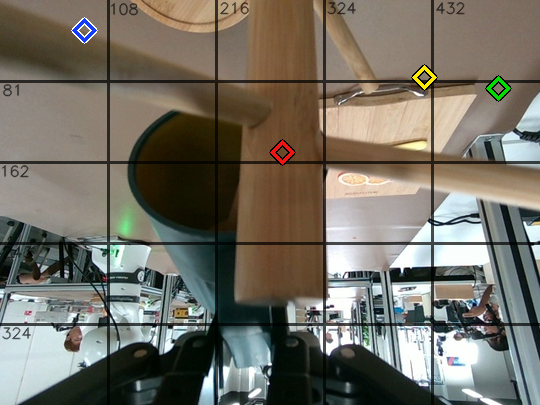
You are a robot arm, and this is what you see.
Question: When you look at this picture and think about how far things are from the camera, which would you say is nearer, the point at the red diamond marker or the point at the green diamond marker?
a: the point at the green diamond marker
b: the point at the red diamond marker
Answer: b

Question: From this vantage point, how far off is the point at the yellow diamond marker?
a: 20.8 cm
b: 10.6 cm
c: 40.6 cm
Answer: c

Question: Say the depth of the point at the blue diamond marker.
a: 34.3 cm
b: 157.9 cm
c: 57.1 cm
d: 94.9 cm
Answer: a

